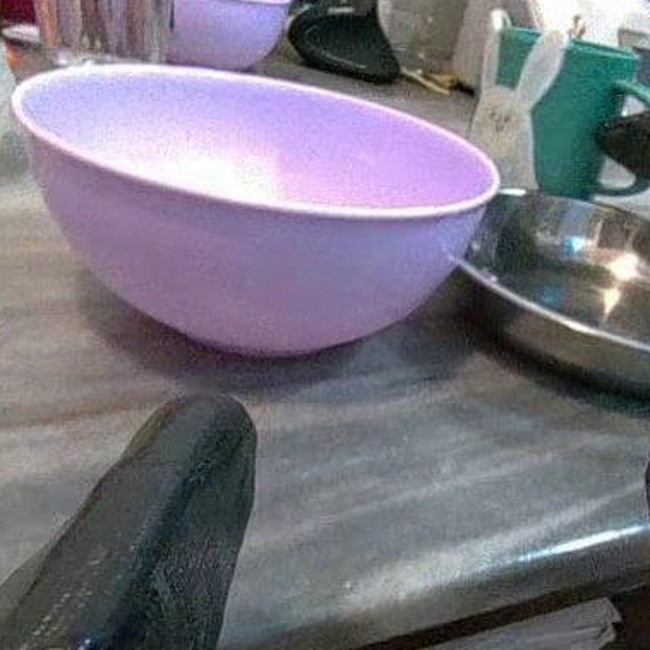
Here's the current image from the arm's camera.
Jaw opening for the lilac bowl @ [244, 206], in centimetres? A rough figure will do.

Close to 12 centimetres.

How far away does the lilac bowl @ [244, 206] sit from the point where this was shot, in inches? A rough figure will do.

It's about 6 inches away.

